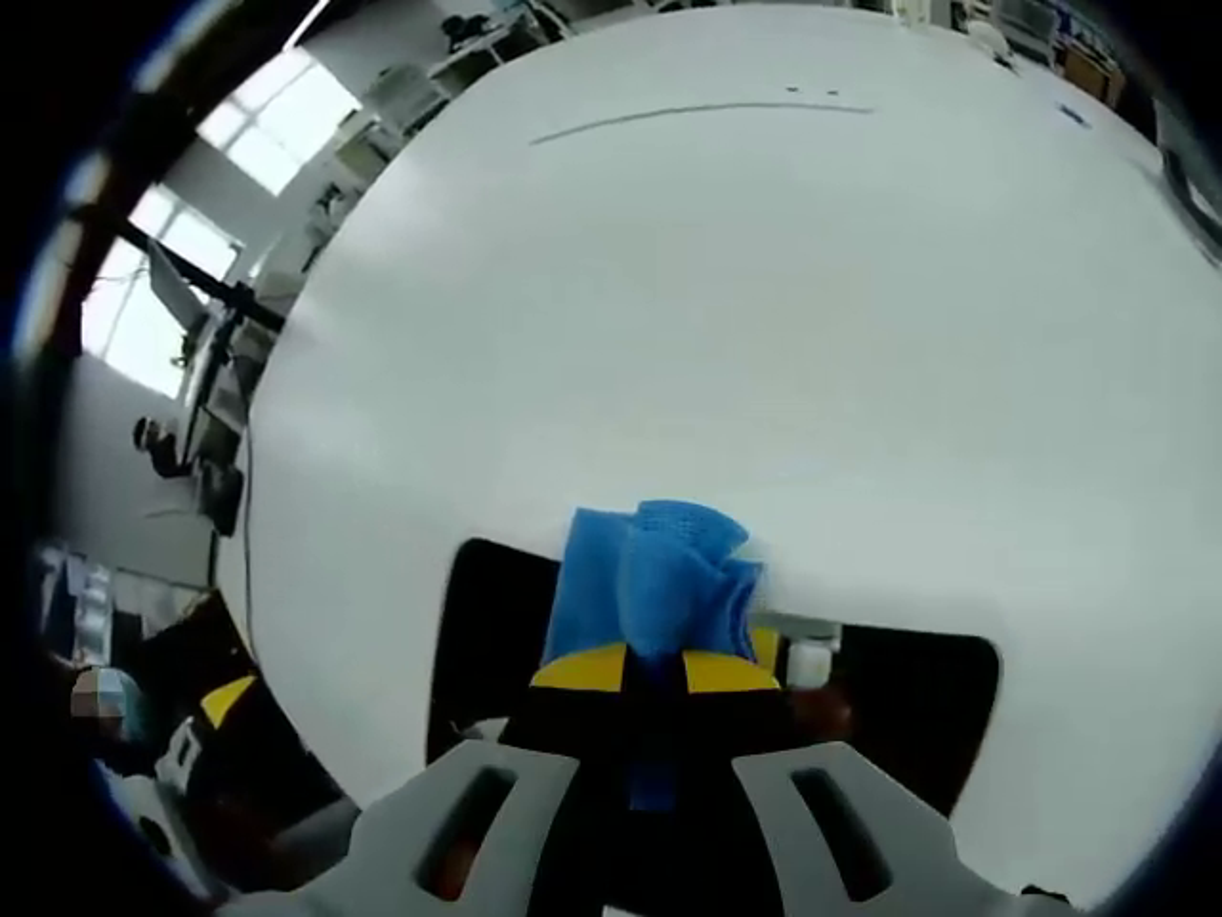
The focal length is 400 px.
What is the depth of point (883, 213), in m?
0.15
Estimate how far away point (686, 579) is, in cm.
10.5
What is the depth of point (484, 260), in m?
0.23
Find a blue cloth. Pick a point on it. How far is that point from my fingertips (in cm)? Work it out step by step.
Where the fingertips would meet: at (667, 629), depth ≈ 12.8 cm
Blue cloth: at (652, 577), depth ≈ 10.5 cm
Ahead = object depth − fingertip depth = 10.5 − 12.8 = -2.3 cm
Right of the fingertips ≈ -0.6 cm
Down from the fingertips ≈ -2.5 cm
Total distance = √(ahead² + right² + down²) = √((-2.3)² + (-0.6)² + (-2.5)²) = 3.4 cm
